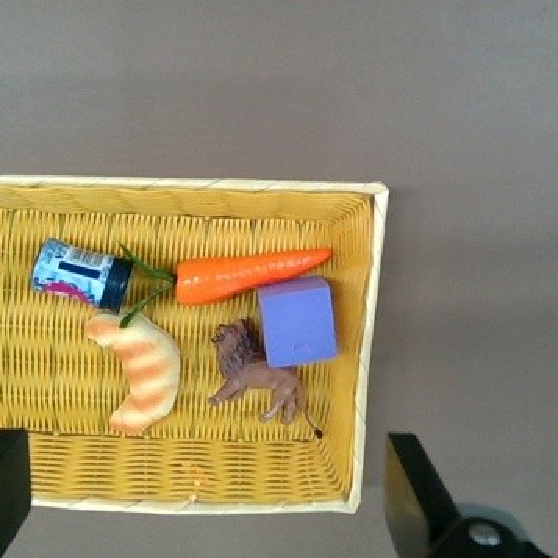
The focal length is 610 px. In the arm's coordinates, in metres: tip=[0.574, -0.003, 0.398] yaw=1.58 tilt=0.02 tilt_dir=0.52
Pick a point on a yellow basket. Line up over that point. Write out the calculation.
Yellow basket: pixel (141, 183)
Spot straight below the gripper: (234, 235)
Offset right in the picture ≈ -0.071 m
Offset up in the picture ≈ 0.053 m
Picture right, in the arm's axes = (cos(yaw), sin(yaw)) = (cos(1.58), sin(1.58)) = (-0.009, 1.000)
Picture up, in the arm's axes = (-sin(yaw), cos(yaw)) = (-1.000, -0.009)
Move = offset right * picture right + offset up * picture up = -0.071 * (-0.009, 1.000) + 0.053 * (-1.000, -0.009) = (-0.052, -0.071) m
New position = tip + move = (0.574, -0.003) + (-0.052, -0.071) = (0.522, -0.074) m
Length of the move = sqrt((-0.052)^2 + (-0.071)^2) = 0.088 m
Lined up before the move (within 0.02 m)? 0.088 >= 0.02, so no
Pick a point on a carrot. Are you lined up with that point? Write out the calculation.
Carrot: pixel (250, 272)
Spot straight below the gripper: (234, 235)
Offset right in the picture ≈ 0.015 m
Offset up in the picture ≈ -0.029 m
Picture right, in the arm's axes = (cos(yaw), sin(yaw)) = (cos(1.58), sin(1.58)) = (-0.009, 1.000)
Picture up, in the arm's axes = (-sin(yaw), cos(yaw)) = (-1.000, -0.009)
Move = offset right * picture right + offset up * picture up = 0.015 * (-0.009, 1.000) + (-0.029) * (-1.000, -0.009) = (0.029, 0.015) m
New position = tip + move = (0.574, -0.003) + (0.029, 0.015) = (0.603, 0.012) m
Length of the move = sqrt(0.029^2 + 0.015^2) = 0.033 m
Lined up (within 0.02 m)? 0.033 >= 0.02, so no
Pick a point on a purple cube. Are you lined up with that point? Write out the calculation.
Purple cube: pixel (297, 321)
Spot straight below the gripper: (234, 235)
Offset right in the picture ≈ 0.053 m
Offset up in the picture ≈ -0.064 m
Picture right, in the arm's axes = (cos(yaw), sin(yaw)) = (cos(1.58), sin(1.58)) = (-0.009, 1.000)
Picture up, in the arm's axes = (-sin(yaw), cos(yaw)) = (-1.000, -0.009)
Move = offset right * picture right + offset up * picture up = 0.053 * (-0.009, 1.000) + (-0.064) * (-1.000, -0.009) = (0.064, 0.054) m
New position = tip + move = (0.574, -0.003) + (0.064, 0.054) = (0.638, 0.051) m
Length of the move = sqrt(0.064^2 + 0.054^2) = 0.084 m
Lined up (within 0.02 m)? 0.084 >= 0.02, so no
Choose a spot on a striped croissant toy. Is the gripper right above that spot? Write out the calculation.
Striped croissant toy: pixel (141, 372)
Spot straight below the gripper: (234, 235)
Offset right in the picture ≈ -0.083 m
Offset up in the picture ≈ -0.116 m
Picture right, in the arm's axes = (cos(yaw), sin(yaw)) = (cos(1.58), sin(1.58)) = (-0.009, 1.000)
Picture up, in the arm's axes = (-sin(yaw), cos(yaw)) = (-1.000, -0.009)
Move = offset right * picture right + offset up * picture up = -0.083 * (-0.009, 1.000) + (-0.116) * (-1.000, -0.009) = (0.117, -0.082) m
New position = tip + move = (0.574, -0.003) + (0.117, -0.082) = (0.691, -0.085) m
Length of the move = sqrt(0.117^2 + (-0.082)^2) = 0.143 m
Lined up (within 0.02 m)? 0.143 >= 0.02, so no
